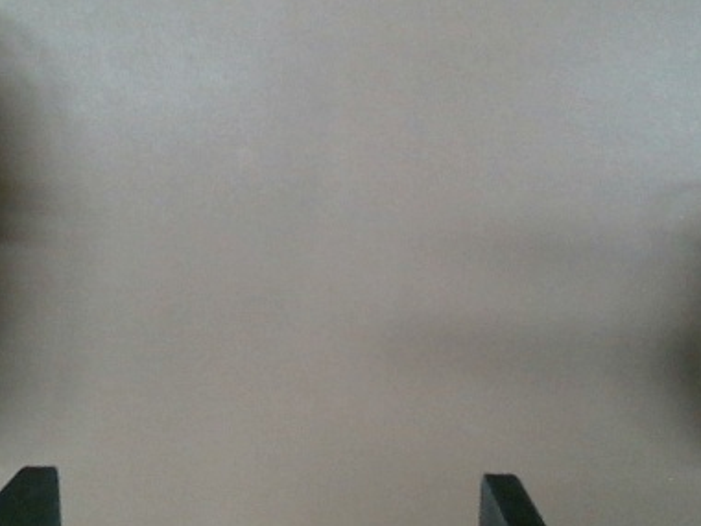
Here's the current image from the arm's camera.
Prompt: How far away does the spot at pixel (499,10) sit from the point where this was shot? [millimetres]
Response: about 587 millimetres

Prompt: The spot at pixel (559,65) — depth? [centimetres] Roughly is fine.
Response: about 59 centimetres

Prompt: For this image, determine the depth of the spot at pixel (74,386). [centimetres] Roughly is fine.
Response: about 64 centimetres

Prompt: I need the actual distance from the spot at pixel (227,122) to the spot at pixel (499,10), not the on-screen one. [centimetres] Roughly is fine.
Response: about 24 centimetres

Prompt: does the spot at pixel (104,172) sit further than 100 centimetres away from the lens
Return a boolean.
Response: false

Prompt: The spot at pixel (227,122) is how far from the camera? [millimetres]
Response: about 599 millimetres

